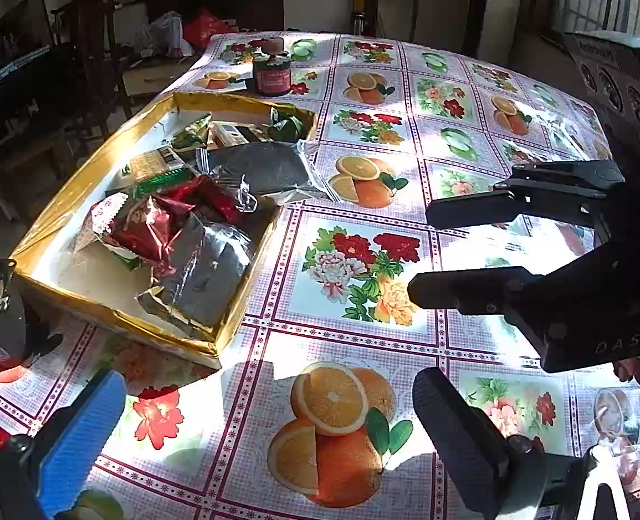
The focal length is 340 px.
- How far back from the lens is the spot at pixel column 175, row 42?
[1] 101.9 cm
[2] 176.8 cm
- 2
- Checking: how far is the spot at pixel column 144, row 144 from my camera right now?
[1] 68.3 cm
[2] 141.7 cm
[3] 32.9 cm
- 3
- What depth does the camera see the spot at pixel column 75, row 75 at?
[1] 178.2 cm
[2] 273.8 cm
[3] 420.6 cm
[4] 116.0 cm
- 4
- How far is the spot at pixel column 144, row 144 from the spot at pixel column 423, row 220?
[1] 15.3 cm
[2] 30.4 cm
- 2
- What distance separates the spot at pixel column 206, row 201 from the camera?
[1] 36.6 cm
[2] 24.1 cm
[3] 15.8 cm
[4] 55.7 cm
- 2
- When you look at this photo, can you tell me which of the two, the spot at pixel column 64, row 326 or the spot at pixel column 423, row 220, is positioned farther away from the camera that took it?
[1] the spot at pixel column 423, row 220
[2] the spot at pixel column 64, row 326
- 1
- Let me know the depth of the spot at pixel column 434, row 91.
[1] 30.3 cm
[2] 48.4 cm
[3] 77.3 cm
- 2
